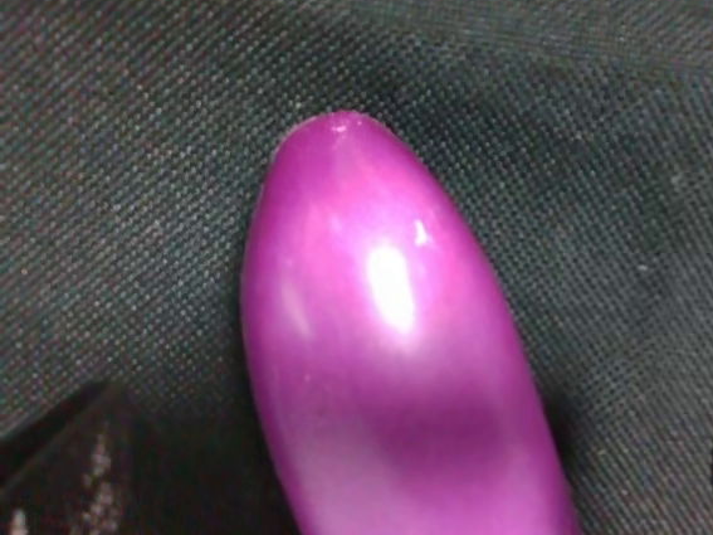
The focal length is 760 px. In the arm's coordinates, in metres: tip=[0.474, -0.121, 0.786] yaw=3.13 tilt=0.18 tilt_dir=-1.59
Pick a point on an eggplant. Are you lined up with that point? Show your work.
Eggplant: at (391, 359)
Where the gripper would land: (420, 421)
Gap right in the picture ≈ -0.005 m
Gap up in the picture ≈ 0.009 m
Picture right, in the arm's axes = (cos(yaw), sin(yaw)) = (cos(3.13), sin(3.13)) = (-1.000, 0.012)
Picture up, in the arm's axes = (-sin(yaw), cos(yaw)) = (-0.012, -1.000)
Move = gap right × picture right + gap up × picture up = -0.005 × (-1.000, 0.012) + 0.009 × (-0.012, -1.000) = (0.005, -0.009) m
Goal = tip + move = (0.474, -0.121) + (0.005, -0.009) = (0.479, -0.130) m
Length of the move = √(0.005² + (-0.009)²) = 0.010 m
Lined up (within 0.02 m)? 0.010 < 0.02, so yes
